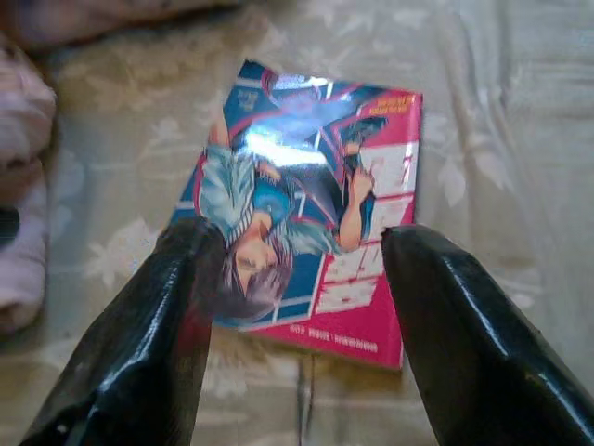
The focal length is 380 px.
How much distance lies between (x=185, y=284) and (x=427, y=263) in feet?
0.160

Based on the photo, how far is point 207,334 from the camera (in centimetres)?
8.8

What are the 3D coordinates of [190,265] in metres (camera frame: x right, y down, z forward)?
(-0.020, 0.009, 0.073)

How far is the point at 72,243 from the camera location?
0.766 ft

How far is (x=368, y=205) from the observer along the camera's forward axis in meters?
0.239

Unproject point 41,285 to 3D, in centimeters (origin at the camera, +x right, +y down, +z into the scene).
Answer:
(-14.2, 3.7, 21.0)

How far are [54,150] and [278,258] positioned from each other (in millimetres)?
185

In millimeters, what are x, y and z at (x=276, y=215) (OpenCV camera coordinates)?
(-10, -3, 236)

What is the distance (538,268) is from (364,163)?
0.124 m

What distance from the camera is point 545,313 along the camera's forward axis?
0.658 ft

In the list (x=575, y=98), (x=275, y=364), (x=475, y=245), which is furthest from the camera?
(x=575, y=98)

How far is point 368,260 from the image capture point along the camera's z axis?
0.722 feet

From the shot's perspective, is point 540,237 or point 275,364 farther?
point 540,237

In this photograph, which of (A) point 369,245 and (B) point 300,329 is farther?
(A) point 369,245

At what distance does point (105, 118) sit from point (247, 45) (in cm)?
13.6

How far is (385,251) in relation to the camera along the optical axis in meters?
0.107

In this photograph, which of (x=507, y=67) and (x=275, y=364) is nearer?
(x=275, y=364)

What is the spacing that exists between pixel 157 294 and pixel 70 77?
1.046 feet

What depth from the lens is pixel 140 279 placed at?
0.227 ft

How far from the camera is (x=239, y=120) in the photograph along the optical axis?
0.891ft

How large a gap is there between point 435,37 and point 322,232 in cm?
22.3

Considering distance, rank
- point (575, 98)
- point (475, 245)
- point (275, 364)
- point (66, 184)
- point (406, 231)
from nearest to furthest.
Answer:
1. point (406, 231)
2. point (275, 364)
3. point (475, 245)
4. point (66, 184)
5. point (575, 98)

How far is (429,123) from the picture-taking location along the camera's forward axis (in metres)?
0.275
